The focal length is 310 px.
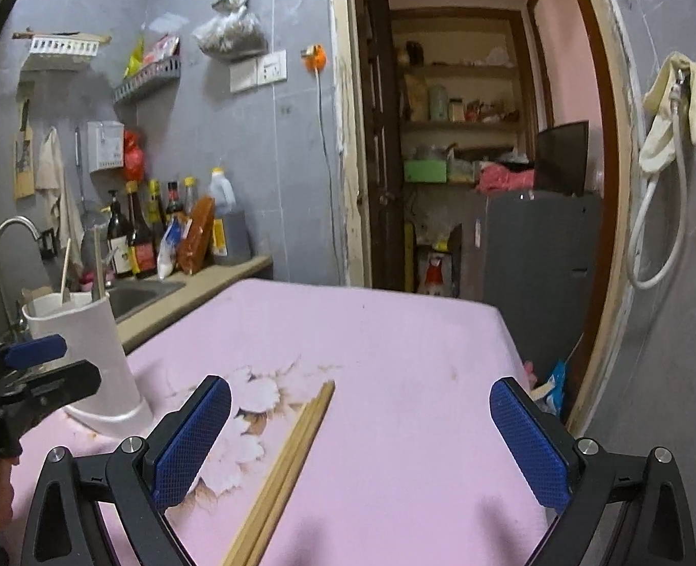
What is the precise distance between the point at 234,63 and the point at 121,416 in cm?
85.6

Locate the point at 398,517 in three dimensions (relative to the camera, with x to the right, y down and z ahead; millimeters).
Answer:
(31, 149, 156)

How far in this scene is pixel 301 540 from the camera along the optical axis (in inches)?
5.67

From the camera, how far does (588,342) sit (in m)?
0.731

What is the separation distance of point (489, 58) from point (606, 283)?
1617 mm

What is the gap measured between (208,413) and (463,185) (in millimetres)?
1970

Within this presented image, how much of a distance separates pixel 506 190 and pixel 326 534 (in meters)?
1.610

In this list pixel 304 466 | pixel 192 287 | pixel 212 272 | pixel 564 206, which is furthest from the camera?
pixel 564 206

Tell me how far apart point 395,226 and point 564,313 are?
0.861 meters

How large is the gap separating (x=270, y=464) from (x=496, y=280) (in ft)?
3.322

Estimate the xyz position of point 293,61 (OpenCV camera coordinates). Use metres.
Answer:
(-0.141, -0.555, 0.637)

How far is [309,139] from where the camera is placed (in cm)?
70.2

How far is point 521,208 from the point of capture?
0.926m

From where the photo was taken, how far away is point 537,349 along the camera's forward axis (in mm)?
1055

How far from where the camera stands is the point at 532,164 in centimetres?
143.3

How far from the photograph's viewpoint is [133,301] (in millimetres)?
679

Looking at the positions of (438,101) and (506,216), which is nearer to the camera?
(506,216)

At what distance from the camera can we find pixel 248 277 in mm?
762

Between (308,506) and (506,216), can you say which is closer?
(308,506)

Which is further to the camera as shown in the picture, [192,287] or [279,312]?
[192,287]

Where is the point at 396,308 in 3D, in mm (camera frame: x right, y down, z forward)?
(71, 37, 455)

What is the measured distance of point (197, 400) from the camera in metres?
0.085

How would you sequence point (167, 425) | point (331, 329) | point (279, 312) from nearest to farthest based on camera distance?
point (167, 425) < point (331, 329) < point (279, 312)
